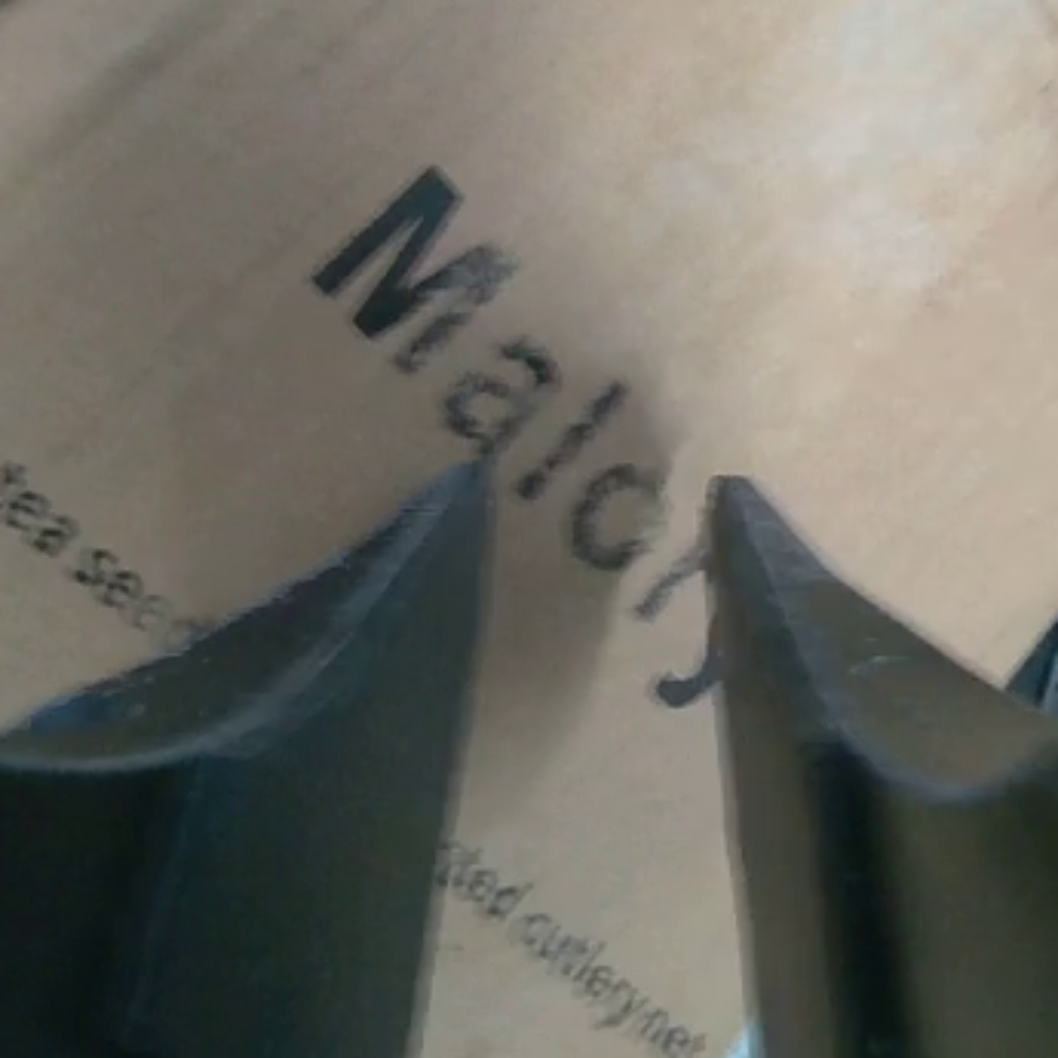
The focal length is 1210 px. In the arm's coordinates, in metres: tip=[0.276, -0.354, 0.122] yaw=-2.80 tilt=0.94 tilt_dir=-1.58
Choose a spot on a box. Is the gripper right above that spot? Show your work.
Box: at (648, 65)
Where the gripper would land: (573, 493)
Offset right in the image ≈ 0.009 m
Offset up in the image ≈ 0.055 m
Image right, in the arm's axes = (cos(yaw), sin(yaw)) = (cos(-2.80), sin(-2.80)) = (-0.942, -0.335)
Image up, in the arm's axes = (-sin(yaw), cos(yaw)) = (0.335, -0.942)
Move = offset right * image right + offset up * image up = 0.009 * (-0.942, -0.335) + 0.055 * (0.335, -0.942) = (0.010, -0.055) m
Target = tip + move = (0.276, -0.354) + (0.010, -0.055) = (0.286, -0.409) m
Distance to move = sqrt(0.010^2 + (-0.055)^2) = 0.056 m
Lined up (within 0.02 m)? 0.056 >= 0.02, so no
